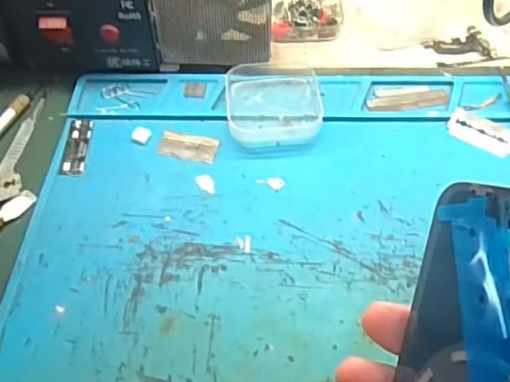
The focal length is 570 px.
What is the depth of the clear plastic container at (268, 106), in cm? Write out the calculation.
Edge pixels: (225, 106), (323, 106)
True size ≈ 6.7 cm
Size in pixels = 323 − 225 = 98 px
Depth = focal length × true size ÷ size in pixels = 570 × 6.7 ÷ 98 = 39.0 cm
